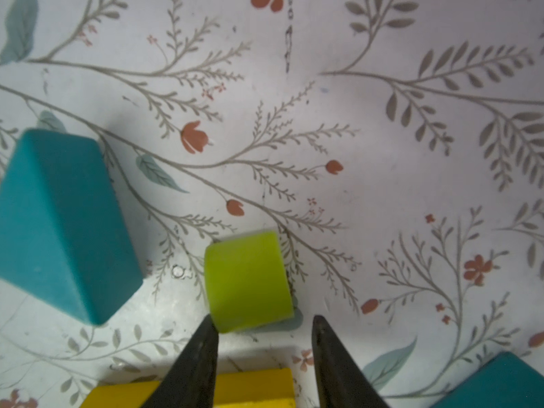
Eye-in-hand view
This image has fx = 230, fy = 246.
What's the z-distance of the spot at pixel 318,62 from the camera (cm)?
Approximately 9.0 centimeters.
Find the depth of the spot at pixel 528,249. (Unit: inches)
It's 4.2 inches away.
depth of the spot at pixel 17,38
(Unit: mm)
Roughly 82 millimeters.
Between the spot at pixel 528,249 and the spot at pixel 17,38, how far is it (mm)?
They're about 228 millimeters apart.
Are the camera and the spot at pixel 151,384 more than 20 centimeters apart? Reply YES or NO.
NO
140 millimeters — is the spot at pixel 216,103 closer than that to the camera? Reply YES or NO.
YES
